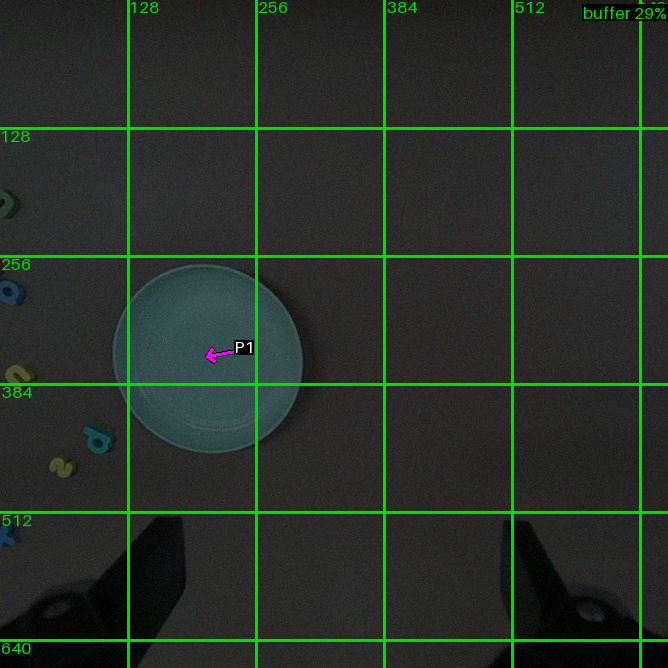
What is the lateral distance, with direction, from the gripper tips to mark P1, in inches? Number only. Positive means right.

-6.8

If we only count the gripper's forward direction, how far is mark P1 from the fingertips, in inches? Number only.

16.3

